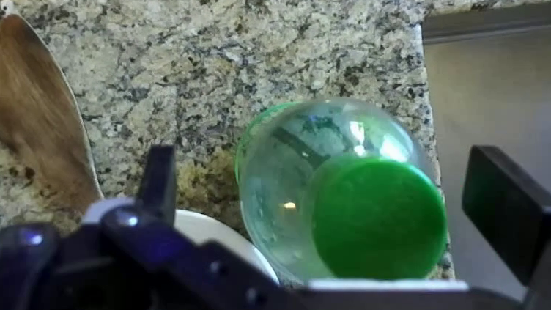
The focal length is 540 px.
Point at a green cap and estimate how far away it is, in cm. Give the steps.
Pixel: (378, 219)
Edges: (313, 217), (445, 217)
Size in pixels = 445 − 313 = 132 px
Real size ≈ 3.8 cm
Depth = focal length × real size / size in pixels = 540 × 3.8 / 132 = 15.5 cm
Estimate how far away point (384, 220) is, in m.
0.159
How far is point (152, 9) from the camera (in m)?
0.418
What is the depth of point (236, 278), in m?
0.089
